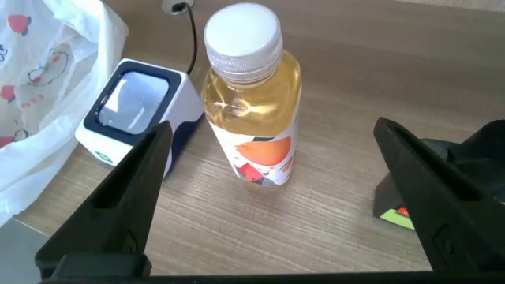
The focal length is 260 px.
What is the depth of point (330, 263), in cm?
23.8
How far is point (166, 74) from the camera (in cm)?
27.7
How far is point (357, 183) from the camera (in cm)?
27.2
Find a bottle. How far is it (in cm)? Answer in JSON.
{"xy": [251, 89], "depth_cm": 14.3}
